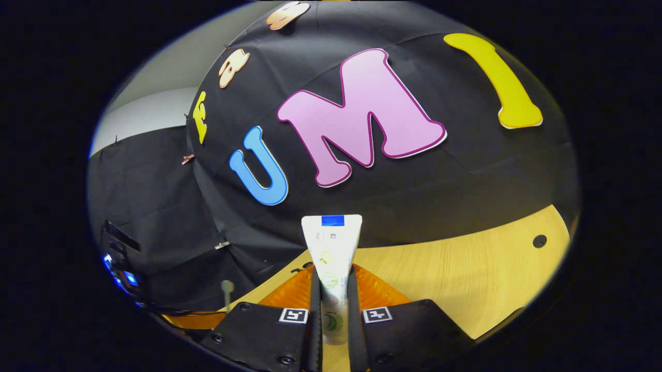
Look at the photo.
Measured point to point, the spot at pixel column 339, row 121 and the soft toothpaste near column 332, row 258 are 13.9 inches apart.
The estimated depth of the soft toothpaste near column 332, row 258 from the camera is 4.5 inches.
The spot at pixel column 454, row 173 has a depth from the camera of 11.8 inches.
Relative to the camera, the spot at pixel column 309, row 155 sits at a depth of 17.8 inches.
